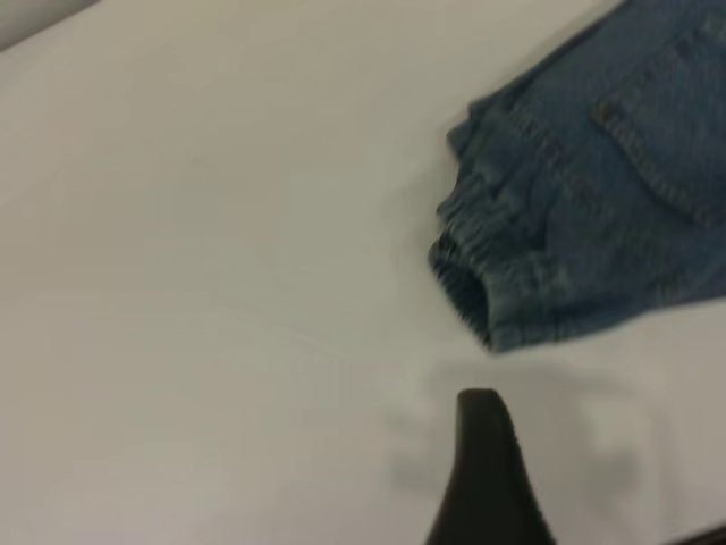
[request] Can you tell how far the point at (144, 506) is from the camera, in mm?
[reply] about 455 millimeters
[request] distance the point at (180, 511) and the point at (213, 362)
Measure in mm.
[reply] about 98 millimeters
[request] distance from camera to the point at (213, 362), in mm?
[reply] about 455 millimeters
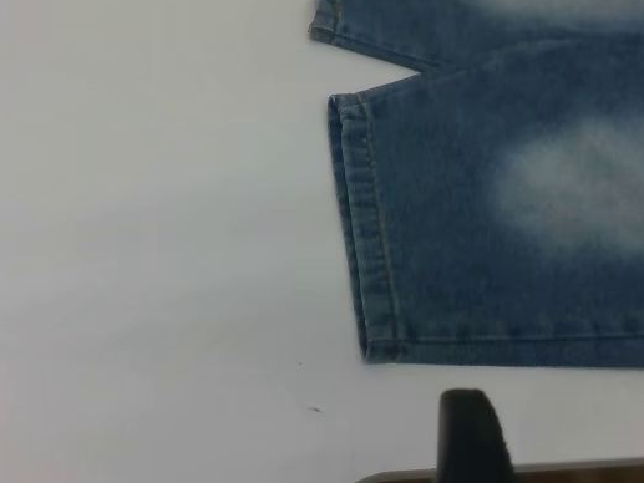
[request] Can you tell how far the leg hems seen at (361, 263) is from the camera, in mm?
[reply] about 409 millimeters
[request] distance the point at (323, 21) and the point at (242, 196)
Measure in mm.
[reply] about 119 millimeters
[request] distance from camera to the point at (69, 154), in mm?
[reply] about 430 millimeters
